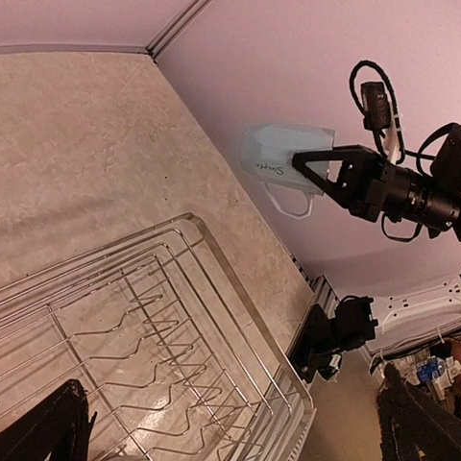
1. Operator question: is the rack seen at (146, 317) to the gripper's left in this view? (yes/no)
Yes.
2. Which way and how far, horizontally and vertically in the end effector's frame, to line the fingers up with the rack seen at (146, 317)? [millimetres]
105 millimetres left; 199 millimetres down.
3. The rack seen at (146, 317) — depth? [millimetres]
423 millimetres.
